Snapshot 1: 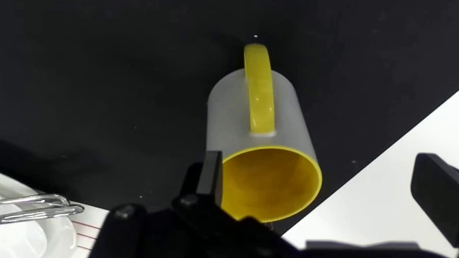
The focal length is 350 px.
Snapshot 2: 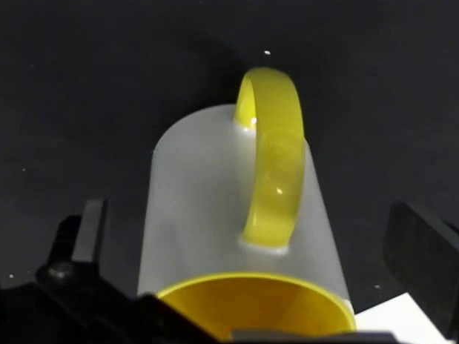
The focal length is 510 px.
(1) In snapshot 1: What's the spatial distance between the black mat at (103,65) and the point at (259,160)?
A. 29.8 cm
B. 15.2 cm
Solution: B. 15.2 cm
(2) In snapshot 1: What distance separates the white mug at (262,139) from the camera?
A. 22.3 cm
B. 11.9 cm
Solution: A. 22.3 cm
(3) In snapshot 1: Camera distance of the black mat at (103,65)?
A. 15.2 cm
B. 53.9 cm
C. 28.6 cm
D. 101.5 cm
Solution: C. 28.6 cm
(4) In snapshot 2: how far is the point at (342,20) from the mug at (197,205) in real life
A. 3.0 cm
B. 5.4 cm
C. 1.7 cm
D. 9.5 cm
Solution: D. 9.5 cm
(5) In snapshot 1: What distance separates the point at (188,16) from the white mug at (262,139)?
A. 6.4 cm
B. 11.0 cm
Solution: B. 11.0 cm
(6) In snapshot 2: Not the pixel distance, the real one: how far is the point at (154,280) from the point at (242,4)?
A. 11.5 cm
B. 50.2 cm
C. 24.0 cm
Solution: A. 11.5 cm
